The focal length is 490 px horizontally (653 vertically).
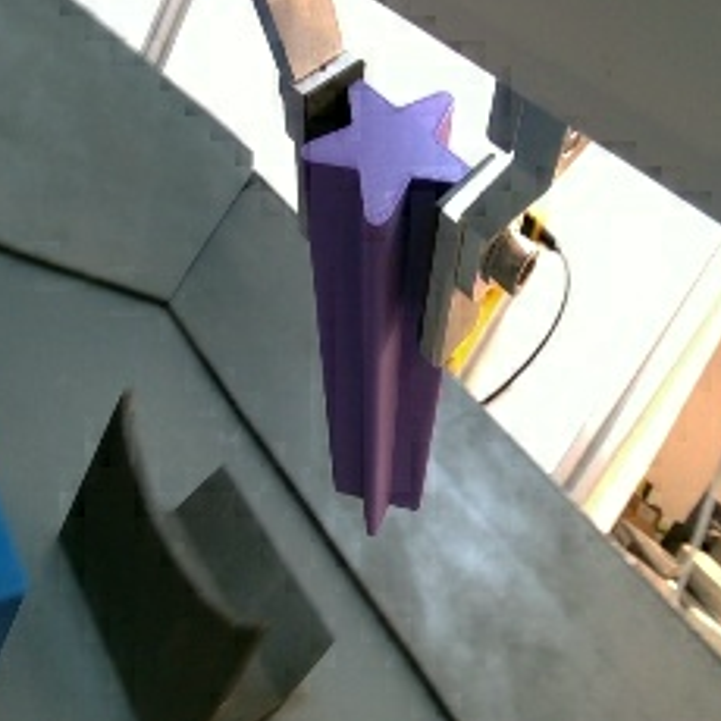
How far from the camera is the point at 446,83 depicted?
0.71 m

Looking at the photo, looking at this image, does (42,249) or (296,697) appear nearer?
(296,697)

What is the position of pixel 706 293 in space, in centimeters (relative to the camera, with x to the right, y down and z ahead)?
(35.1, -5.1, 50.1)

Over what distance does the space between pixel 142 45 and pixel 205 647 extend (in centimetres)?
100.7

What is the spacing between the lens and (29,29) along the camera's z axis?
44.1 centimetres

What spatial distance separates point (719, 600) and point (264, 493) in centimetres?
117.0

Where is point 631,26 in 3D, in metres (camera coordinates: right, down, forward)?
(0.034, -0.031, 0.062)

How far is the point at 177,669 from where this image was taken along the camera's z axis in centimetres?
21.2

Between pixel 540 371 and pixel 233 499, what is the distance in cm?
40.9

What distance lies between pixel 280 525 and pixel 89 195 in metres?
0.31

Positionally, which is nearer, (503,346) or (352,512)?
(352,512)

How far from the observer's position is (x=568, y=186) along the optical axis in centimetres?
60.8

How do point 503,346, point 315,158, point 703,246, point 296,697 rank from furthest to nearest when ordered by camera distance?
1. point 503,346
2. point 703,246
3. point 296,697
4. point 315,158

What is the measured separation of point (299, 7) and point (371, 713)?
12.57 inches

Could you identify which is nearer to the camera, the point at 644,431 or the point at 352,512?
the point at 352,512

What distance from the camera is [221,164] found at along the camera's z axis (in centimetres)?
64.9

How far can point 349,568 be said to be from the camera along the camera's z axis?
42.8cm

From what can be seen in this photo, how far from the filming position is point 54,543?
0.835 feet

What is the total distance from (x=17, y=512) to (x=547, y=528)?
41.6 centimetres

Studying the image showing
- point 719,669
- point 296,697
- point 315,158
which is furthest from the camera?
point 719,669

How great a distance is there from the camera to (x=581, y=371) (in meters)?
0.57

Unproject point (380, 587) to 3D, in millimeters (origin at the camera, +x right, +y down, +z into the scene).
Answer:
(17, 146, 418)

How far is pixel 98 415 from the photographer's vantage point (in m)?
0.35
